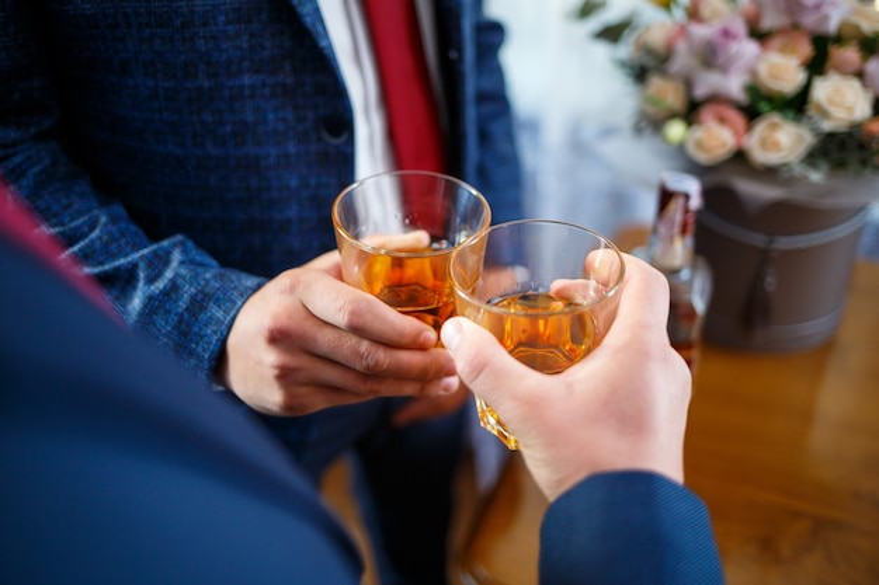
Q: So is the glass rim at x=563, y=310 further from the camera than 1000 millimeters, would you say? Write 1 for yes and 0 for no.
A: 0
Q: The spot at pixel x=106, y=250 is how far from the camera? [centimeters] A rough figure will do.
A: Roughly 73 centimeters.
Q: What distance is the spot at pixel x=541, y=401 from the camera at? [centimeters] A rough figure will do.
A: Roughly 54 centimeters.
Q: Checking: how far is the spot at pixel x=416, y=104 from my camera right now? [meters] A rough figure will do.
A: Roughly 0.85 meters.
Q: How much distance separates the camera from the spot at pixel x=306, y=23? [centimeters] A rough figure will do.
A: Roughly 72 centimeters.
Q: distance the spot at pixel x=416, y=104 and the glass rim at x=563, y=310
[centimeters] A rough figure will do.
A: Roughly 32 centimeters.
